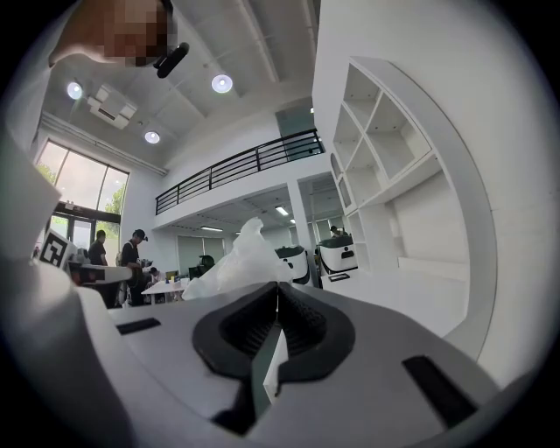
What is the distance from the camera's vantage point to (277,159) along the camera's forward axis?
295.2cm

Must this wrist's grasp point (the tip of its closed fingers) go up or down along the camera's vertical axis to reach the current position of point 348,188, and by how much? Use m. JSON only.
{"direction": "up", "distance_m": 0.291}

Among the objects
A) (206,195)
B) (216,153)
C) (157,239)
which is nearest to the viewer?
(206,195)

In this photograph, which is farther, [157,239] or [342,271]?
[157,239]

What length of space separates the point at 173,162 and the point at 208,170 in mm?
2361

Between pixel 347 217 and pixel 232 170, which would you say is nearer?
pixel 347 217

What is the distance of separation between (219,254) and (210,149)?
5.342 meters

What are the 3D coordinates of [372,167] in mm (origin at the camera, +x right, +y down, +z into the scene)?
(753, -419, 900)

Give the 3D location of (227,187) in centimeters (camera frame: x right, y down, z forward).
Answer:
(-123.3, -75.2, 298.9)

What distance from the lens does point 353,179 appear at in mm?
922

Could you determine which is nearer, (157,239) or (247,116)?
(247,116)

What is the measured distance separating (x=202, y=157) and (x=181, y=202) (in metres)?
1.585

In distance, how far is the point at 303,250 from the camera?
174.3 cm

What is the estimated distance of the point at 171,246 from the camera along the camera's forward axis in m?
4.723

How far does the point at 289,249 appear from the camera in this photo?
1.708 m

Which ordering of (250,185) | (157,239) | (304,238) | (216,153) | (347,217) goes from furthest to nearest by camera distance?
(157,239) > (216,153) > (250,185) > (304,238) > (347,217)

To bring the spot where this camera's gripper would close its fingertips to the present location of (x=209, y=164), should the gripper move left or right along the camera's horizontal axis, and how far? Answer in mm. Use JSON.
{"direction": "left", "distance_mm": 2119}

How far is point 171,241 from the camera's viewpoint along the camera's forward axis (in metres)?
4.832

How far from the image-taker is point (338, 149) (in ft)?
3.242

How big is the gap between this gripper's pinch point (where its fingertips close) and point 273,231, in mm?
6798

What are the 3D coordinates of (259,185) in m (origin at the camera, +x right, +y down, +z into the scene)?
(-0.432, -0.734, 2.767)

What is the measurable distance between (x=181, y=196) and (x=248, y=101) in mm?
3800

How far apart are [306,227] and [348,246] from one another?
968 millimetres

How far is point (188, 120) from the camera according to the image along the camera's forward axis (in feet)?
11.506

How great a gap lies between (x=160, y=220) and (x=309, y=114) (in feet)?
20.464

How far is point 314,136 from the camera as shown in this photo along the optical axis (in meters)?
2.724

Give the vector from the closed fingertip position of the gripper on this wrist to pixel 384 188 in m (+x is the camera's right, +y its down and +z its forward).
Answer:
(0.520, -0.202, 0.429)
